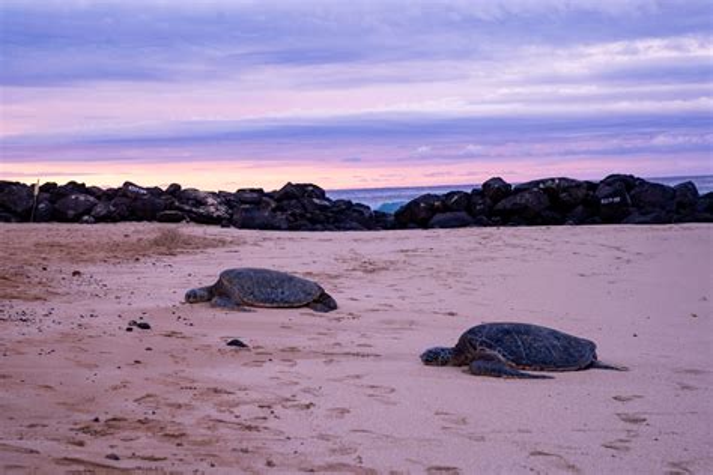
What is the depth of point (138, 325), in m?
8.258
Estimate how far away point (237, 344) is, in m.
7.895
